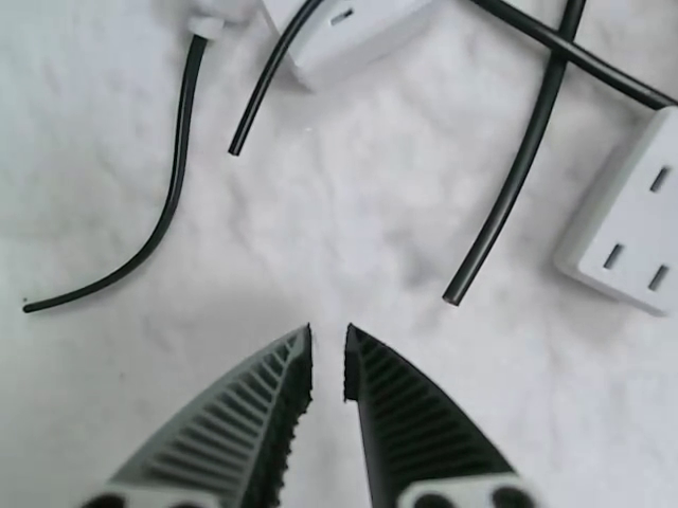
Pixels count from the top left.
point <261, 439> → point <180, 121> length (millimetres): 97
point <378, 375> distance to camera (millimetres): 112
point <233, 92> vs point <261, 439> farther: point <233, 92>
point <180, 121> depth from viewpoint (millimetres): 145
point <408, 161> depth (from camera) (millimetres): 138
